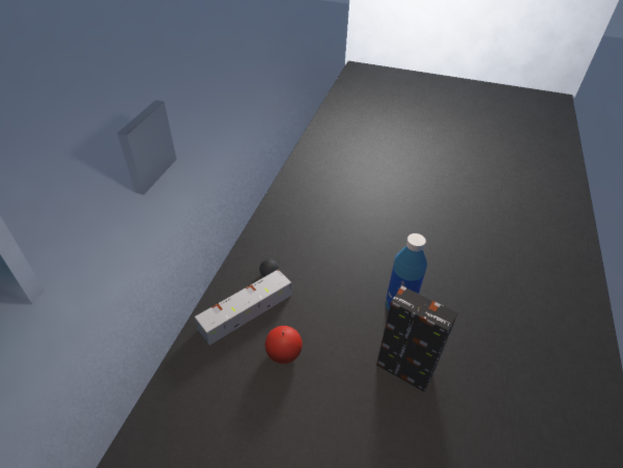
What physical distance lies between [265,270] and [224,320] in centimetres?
14.3

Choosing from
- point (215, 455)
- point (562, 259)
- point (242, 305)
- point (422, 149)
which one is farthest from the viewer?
point (422, 149)

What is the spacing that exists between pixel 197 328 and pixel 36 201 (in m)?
2.030

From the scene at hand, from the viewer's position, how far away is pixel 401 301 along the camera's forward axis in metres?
0.688

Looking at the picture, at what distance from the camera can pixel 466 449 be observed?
2.329ft

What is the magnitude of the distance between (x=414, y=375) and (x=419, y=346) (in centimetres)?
8.0

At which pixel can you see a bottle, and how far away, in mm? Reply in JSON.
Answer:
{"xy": [407, 268], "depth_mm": 799}

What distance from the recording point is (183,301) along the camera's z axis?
6.500 feet

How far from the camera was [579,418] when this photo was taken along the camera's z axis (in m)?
0.751

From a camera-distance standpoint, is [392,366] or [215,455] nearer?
[215,455]

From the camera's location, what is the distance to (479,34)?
1.529 meters

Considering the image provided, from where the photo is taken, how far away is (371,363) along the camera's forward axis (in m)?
0.813

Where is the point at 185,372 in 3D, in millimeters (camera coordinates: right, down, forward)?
(-217, 237, 792)

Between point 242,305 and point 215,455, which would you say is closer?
point 215,455

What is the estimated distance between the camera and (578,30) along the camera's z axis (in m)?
1.437

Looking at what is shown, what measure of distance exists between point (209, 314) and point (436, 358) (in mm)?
396

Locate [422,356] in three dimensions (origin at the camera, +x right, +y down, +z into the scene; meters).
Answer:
(0.172, 0.190, 0.721)

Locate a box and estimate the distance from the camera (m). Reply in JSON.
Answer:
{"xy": [243, 306], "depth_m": 0.845}

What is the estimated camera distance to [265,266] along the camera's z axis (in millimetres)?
923
